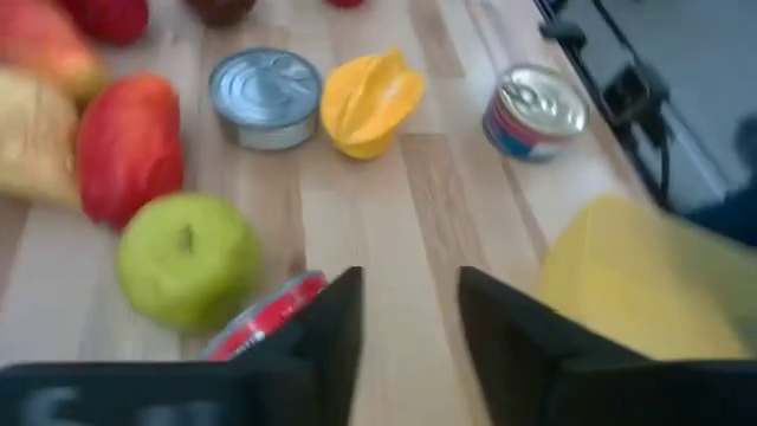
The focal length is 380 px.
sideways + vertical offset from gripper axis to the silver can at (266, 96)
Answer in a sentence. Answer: It's 3.9 in left and 1.7 in up in the gripper's frame.
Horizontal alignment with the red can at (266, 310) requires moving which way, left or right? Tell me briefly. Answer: Left for the red can at (266, 310).
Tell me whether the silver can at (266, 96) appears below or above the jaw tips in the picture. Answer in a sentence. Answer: In the picture, the silver can at (266, 96) is above the jaw tips.
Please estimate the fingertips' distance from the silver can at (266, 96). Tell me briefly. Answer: 9.3 in.
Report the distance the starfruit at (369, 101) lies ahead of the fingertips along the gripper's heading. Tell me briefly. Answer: 8.0 in ahead.
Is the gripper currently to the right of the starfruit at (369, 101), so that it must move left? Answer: yep
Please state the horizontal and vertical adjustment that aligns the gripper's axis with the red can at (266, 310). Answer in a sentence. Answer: In the gripper frame, pointing the fingers straight at the red can at (266, 310) calls for a shift of 2.3 in left and 1.4 in down.
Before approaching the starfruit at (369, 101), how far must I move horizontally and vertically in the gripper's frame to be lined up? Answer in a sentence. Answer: The in-plane displacement from the gripper axis to the starfruit at (369, 101) amounts to 0.8 in left and 1.5 in up.
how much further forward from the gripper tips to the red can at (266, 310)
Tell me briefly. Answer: Looks like 1.6 in.
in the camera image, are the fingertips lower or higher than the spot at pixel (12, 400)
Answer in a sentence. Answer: The fingertips are higher in the camera image.
